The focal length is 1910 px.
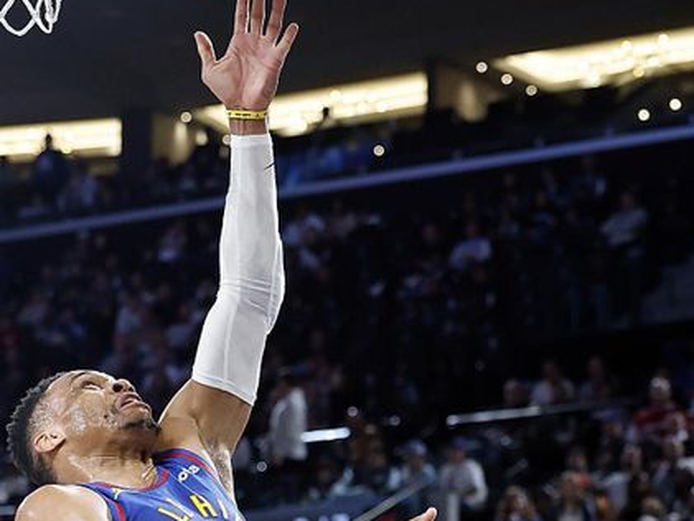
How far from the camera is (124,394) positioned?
427 cm

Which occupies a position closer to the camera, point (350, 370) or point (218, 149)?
point (350, 370)

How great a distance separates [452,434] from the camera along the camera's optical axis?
52.8 feet

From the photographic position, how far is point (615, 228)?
57.4 feet

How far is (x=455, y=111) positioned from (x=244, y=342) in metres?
17.3

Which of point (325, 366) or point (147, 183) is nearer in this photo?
point (325, 366)

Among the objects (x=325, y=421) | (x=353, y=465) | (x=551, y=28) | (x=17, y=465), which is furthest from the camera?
(x=551, y=28)

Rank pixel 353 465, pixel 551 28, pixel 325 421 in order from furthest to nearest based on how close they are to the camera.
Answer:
pixel 551 28
pixel 325 421
pixel 353 465

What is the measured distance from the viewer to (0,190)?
74.2 feet

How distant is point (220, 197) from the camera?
68.7 feet

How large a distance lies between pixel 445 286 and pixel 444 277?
0.48 feet

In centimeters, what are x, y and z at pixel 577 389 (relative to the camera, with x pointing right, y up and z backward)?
(199, -112, -1656)

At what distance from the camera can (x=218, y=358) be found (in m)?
4.44

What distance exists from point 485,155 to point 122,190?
14.8 ft

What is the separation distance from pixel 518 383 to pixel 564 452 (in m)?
1.94

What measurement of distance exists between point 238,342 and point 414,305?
13.7 m

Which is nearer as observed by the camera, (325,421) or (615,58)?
(325,421)

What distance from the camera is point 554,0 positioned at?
2060cm

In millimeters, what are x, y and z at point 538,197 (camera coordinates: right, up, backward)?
(1849, 614, -18564)

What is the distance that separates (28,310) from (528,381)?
677cm

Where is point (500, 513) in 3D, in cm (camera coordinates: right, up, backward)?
(97, -160, -1207)

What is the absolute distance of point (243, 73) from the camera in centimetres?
451

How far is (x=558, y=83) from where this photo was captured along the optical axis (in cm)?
2270
